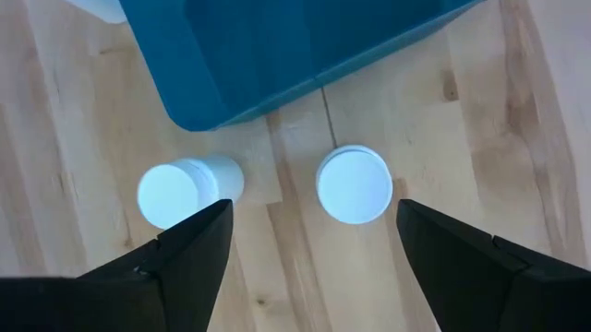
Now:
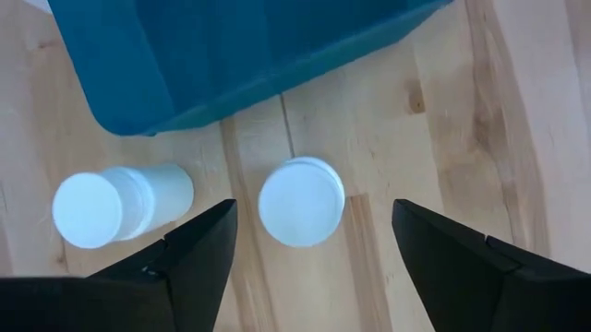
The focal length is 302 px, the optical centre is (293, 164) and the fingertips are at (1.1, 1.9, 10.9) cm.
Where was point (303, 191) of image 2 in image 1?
[358, 175]
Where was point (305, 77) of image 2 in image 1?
[344, 73]
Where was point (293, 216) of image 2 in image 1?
[349, 197]
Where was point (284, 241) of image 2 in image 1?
[341, 219]
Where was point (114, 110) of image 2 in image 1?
[184, 110]
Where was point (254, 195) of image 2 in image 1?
[306, 181]
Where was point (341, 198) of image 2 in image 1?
[389, 182]
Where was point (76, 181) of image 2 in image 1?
[157, 172]
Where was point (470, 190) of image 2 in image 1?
[502, 171]
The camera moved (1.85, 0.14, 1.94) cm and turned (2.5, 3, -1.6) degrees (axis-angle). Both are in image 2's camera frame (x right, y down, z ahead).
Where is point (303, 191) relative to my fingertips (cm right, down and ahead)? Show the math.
In image 1: (358, 175)
Lens distortion: small
Corrected for the turn = (358, 175) rotated by (-2.5, -3, 1.6) degrees = (341, 190)
Disparity in x = 341 - 303 = 38 px
Pixels from centre = 341 - 293 = 48 px
Depth = (focal length * move right - pixels from centre * move ahead) / disparity = (302 * 1.85 - 48 * 1.94) / 38 = (558.7 - 93.12) / 38 = 465.58 / 38 = 12.3 cm
Right of the camera = (x - centre x) * depth / focal length = (303 - 293) * 12.3 / 302 = 0.4 cm
Down from the camera = (y - centre y) * depth / focal length = (191 - 164) * 12.3 / 302 = 1.1 cm
Offset = (right, down, depth) - fingertips = (0.4, 1.1, 12.3) - (1.1, 1.9, 10.9) = (-0.7, -0.8, 1.4) cm
Would closing now pinch that exact spot? no
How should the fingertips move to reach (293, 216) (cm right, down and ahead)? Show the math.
In image 1: (349, 197)
Lens distortion: small
Corrected for the turn = (349, 197) rotated by (-2.5, -3, 1.6) degrees = (332, 211)
Disparity in x = 332 - 293 = 39 px
Pixels from centre = 332 - 293 = 39 px
Depth = (focal length * move right - pixels from centre * move ahead) / disparity = (302 * 1.85 - 39 * 1.94) / 39 = (558.7 - 75.66) / 39 = 483.04 / 39 = 12.4 cm
Right of the camera = (x - centre x) * depth / focal length = (293 - 293) * 12.4 / 302 = 0.0 cm
Down from the camera = (y - centre y) * depth / focal length = (216 - 164) * 12.4 / 302 = 2.1 cm
Offset = (right, down, depth) - fingertips = (0.0, 2.1, 12.4) - (1.1, 1.9, 10.9) = (-1.1, 0.2, 1.5) cm
Would closing now pinch that exact spot? maybe
